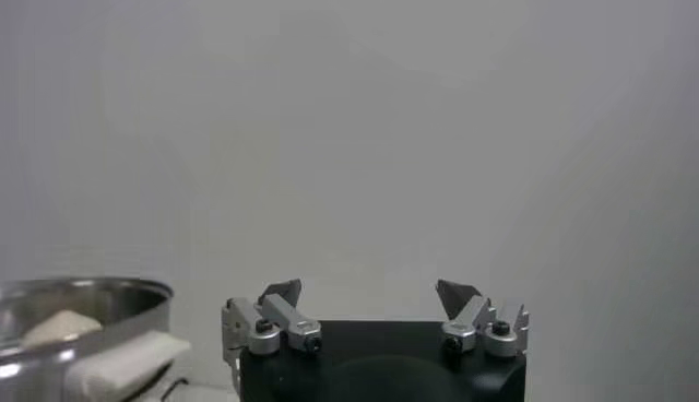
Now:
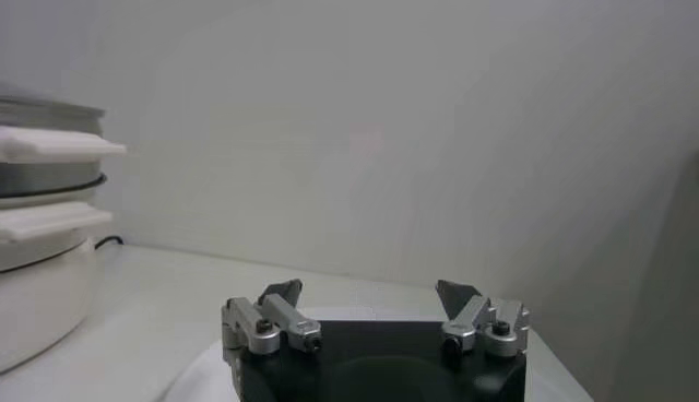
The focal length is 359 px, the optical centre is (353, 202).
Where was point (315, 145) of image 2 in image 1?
[366, 277]
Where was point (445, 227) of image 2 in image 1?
hidden
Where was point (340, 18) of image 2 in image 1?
[378, 155]
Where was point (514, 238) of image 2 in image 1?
[598, 363]
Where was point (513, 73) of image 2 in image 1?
[562, 189]
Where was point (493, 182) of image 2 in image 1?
[560, 303]
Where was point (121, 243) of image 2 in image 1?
[187, 383]
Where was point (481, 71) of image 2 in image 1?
[527, 190]
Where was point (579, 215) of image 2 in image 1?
[674, 334]
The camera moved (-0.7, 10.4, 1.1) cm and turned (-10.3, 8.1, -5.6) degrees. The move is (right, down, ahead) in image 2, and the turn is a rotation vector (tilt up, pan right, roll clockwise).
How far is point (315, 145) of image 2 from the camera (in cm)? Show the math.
In image 1: (366, 277)
Lens distortion: small
Corrected for the turn = (366, 277) rotated by (10.3, -8.1, 5.6) degrees = (311, 210)
Parallax in y = 210 - 145 = 65 px
Pixels from centre = 210 - 202 = 8 px
Depth = (focal length * move down - pixels from centre * move ahead) / parallax = (359 * 10.4 - 8 * 1.1) / 65 = (3733.6 - 8.8) / 65 = 3724.8 / 65 = 57.3 cm
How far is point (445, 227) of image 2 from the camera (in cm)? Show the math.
In image 1: hidden, so can't triangulate
Depth by eye ~ 58.1 cm
